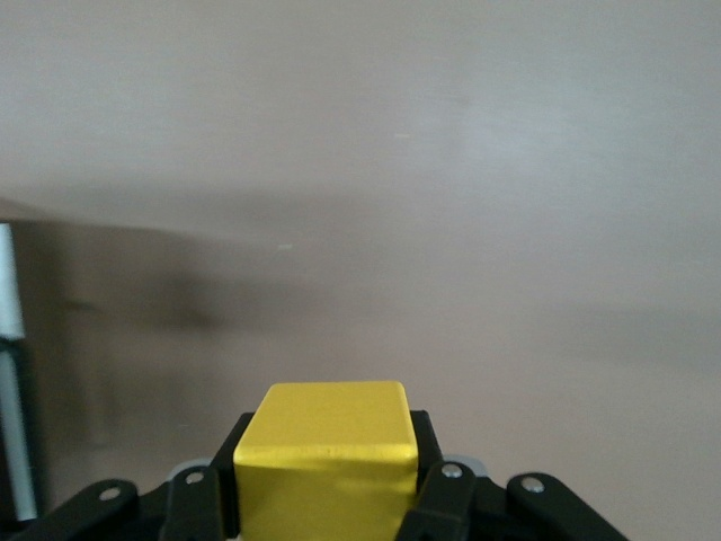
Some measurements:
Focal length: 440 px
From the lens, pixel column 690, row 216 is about 40.6 centimetres away.
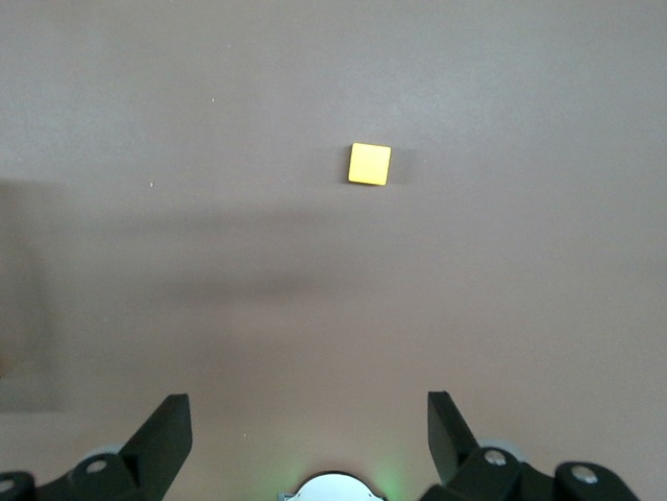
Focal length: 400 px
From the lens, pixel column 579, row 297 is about 61.6 centimetres away.
